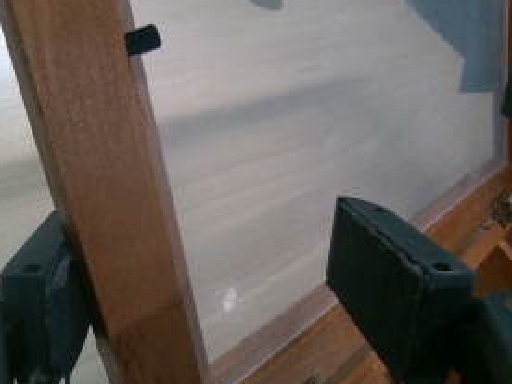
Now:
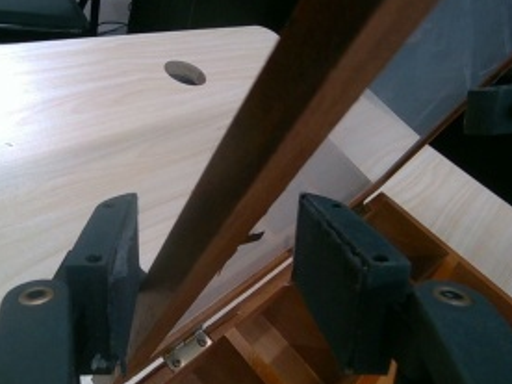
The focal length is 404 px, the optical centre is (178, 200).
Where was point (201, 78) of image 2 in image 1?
[276, 2]
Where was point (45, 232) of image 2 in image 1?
hidden
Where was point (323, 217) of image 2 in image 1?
on the gripper
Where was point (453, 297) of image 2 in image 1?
on the gripper
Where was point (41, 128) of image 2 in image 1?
hidden
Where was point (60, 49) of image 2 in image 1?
out of view
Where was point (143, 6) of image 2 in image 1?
out of view
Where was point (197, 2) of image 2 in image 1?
out of view
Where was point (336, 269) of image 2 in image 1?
on the gripper
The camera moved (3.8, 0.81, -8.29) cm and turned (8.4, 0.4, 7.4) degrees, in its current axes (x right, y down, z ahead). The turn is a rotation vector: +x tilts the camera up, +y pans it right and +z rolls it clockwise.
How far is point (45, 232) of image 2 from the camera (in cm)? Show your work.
Same point in image 1: hidden, so can't triangulate
Depth ≈ 25.7 cm
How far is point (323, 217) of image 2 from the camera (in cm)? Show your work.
Same point in image 1: it moves with the camera, so can't triangulate
Depth ≈ 8.6 cm
